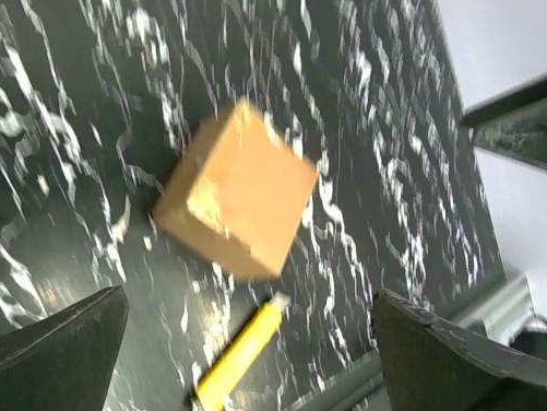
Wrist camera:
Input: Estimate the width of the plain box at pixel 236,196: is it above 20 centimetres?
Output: no
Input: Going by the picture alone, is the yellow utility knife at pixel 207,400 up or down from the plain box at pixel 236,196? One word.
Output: down
